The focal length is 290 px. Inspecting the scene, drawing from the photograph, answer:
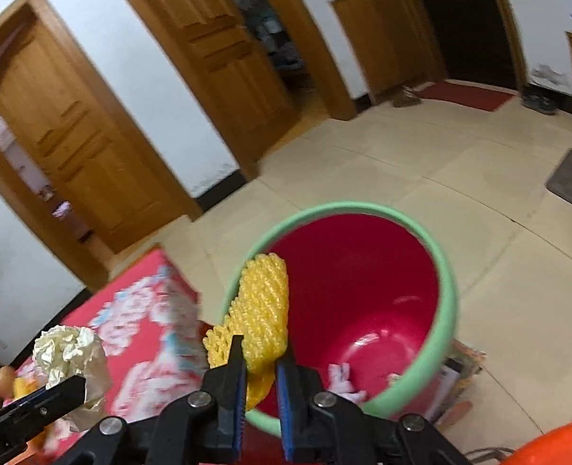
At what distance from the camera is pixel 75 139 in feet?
5.09

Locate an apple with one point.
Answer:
[2,379]

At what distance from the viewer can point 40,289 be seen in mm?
1487

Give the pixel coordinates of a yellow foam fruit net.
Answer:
(260, 306)

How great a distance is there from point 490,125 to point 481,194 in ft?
2.27

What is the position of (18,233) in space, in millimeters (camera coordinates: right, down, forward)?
(-1712, -67, 1293)

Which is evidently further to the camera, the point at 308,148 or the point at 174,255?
the point at 308,148

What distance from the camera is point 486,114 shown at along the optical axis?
138.3cm

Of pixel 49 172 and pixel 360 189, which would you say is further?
pixel 49 172

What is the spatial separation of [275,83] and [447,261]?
2.43m

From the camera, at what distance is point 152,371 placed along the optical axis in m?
0.24

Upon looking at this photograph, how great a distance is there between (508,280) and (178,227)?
185.2 centimetres

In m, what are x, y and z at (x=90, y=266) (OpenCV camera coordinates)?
(-1.383, 0.202, 1.727)

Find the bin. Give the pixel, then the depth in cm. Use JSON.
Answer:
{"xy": [445, 291], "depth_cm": 19.1}

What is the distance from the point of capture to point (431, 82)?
208.8 centimetres

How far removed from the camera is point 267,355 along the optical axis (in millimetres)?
100

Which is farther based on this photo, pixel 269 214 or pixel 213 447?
pixel 269 214

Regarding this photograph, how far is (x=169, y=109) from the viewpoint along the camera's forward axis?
1.50 m

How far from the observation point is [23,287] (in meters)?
1.41

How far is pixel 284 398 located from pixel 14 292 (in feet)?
7.73
